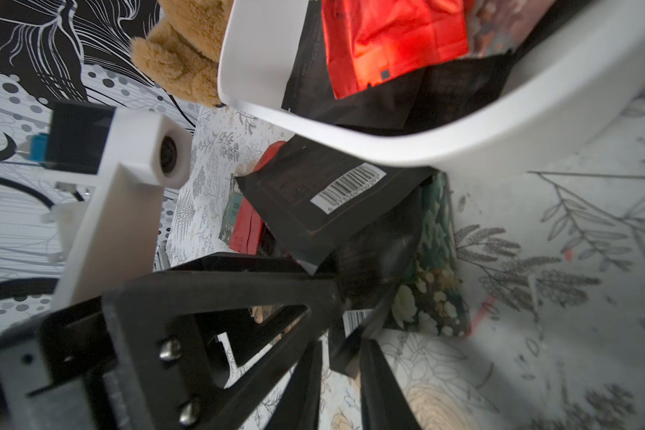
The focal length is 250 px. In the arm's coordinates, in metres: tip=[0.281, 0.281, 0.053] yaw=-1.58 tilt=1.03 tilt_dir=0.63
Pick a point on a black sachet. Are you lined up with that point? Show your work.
Black sachet: pixel (349, 347)
Going straight down, the gripper lands at: (398, 341)
Offset right in the picture ≈ -0.016 m
Offset up in the picture ≈ -0.002 m
Picture right, in the arm's axes = (cos(yaw), sin(yaw)) = (cos(-1.58), sin(-1.58)) = (-0.009, -1.000)
Picture up, in the arm's axes = (-sin(yaw), cos(yaw)) = (1.000, -0.009)
Move = offset right × picture right + offset up × picture up = -0.016 × (-0.009, -1.000) + (-0.002) × (1.000, -0.009) = (-0.002, 0.016) m
Target = tip + move = (0.281, 0.281) + (-0.002, 0.016) = (0.279, 0.297) m
Distance to move = √((-0.002)² + 0.016²) = 0.016 m
Lined up (within 0.02 m)? 0.016 < 0.02, so yes
